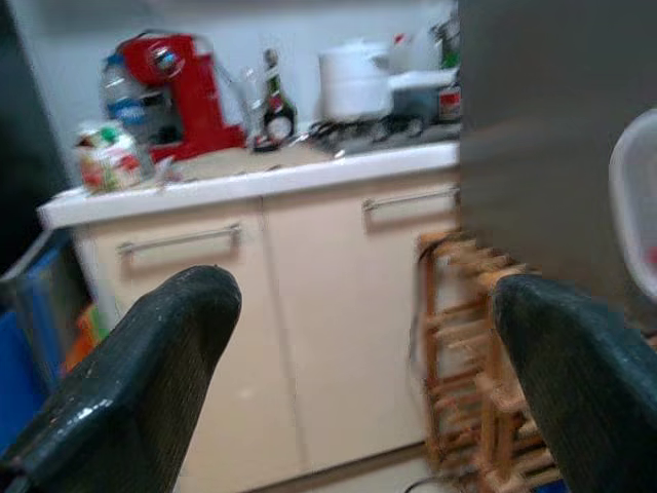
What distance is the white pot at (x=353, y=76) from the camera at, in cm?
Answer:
94.6 cm
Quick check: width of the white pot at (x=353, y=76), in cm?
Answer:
15.9 cm
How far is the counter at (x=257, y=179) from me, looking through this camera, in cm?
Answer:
69.1 cm
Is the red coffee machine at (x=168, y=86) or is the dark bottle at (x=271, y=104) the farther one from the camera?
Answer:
the dark bottle
